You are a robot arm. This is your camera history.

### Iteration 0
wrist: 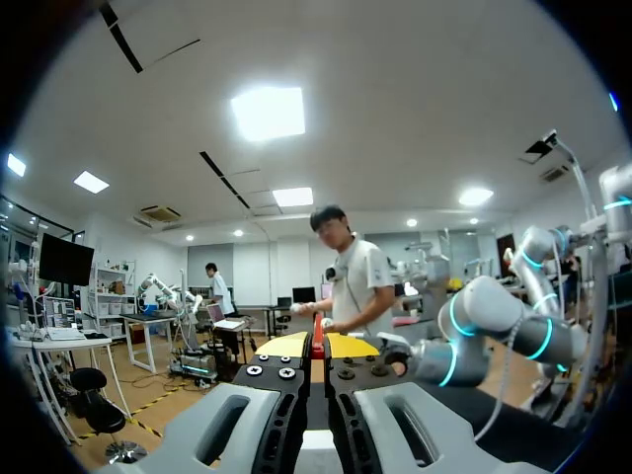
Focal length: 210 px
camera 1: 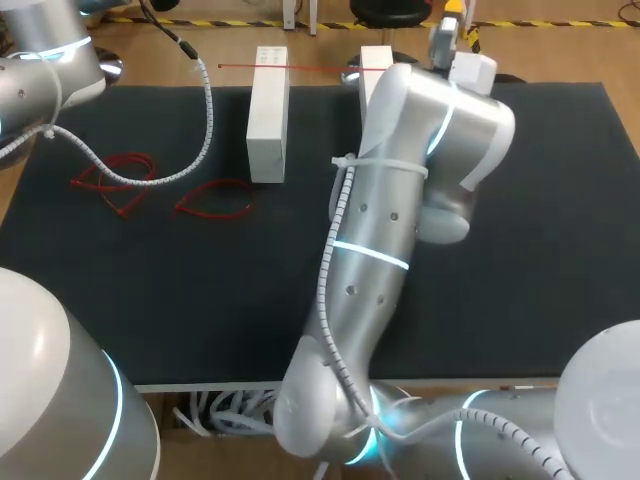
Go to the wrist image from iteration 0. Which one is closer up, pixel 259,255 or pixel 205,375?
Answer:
pixel 205,375
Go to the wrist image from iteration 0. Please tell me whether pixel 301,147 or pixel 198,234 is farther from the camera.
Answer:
pixel 198,234

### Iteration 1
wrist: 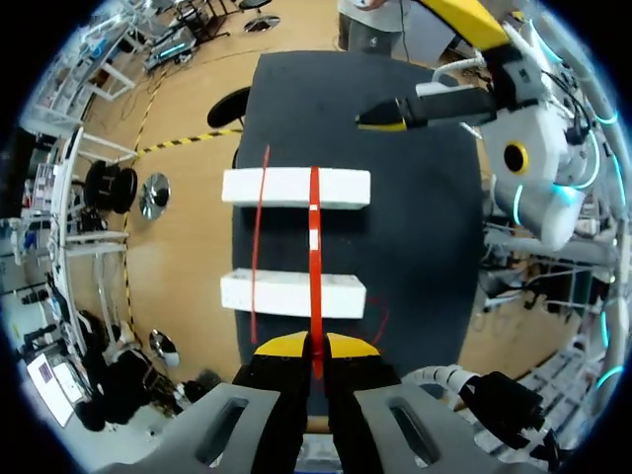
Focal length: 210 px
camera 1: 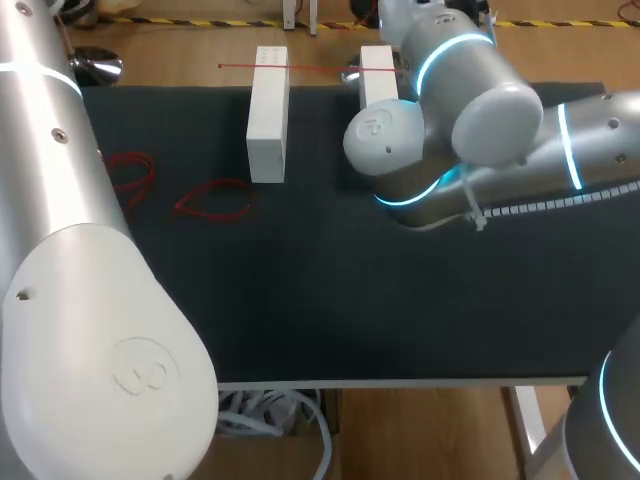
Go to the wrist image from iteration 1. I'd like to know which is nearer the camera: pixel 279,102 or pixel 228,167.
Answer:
pixel 279,102
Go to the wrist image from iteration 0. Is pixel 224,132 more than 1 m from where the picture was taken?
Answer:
yes
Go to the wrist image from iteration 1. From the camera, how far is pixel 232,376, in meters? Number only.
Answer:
1.3
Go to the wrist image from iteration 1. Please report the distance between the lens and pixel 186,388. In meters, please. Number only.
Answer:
1.0
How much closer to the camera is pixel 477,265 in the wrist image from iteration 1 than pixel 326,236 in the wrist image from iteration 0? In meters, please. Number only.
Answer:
0.6
